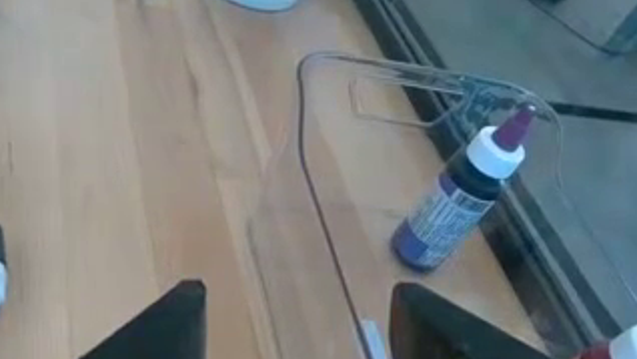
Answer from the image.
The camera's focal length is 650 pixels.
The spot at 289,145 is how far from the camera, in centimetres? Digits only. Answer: 46.0
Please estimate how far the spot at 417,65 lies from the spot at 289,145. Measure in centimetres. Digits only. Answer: 16.0
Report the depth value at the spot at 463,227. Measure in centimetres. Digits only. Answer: 39.7
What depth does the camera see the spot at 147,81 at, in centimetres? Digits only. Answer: 44.7
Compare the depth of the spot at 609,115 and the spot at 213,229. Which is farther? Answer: spot at 609,115
